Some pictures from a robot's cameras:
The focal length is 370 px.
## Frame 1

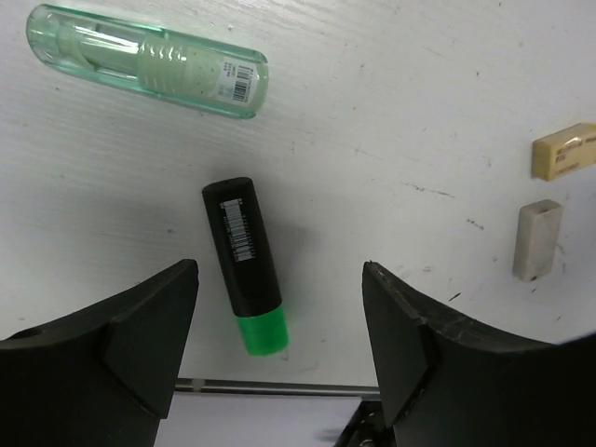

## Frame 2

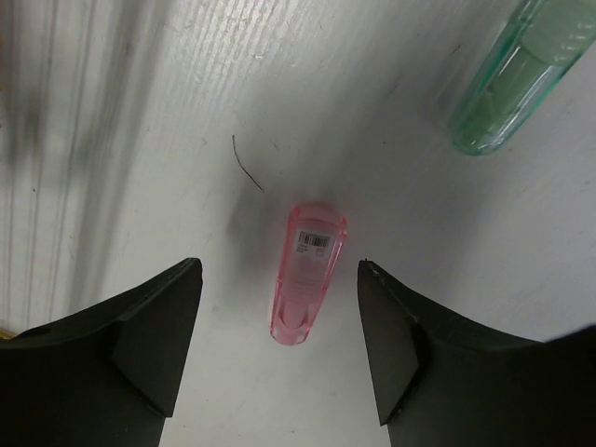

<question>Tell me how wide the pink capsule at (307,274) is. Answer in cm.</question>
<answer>2.6</answer>
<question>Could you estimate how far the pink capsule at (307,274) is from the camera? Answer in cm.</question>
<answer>17.0</answer>
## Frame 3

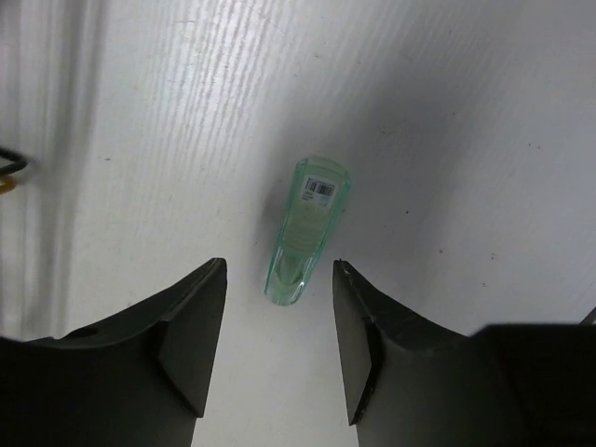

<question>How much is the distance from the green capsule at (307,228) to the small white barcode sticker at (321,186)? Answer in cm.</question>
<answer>2.3</answer>
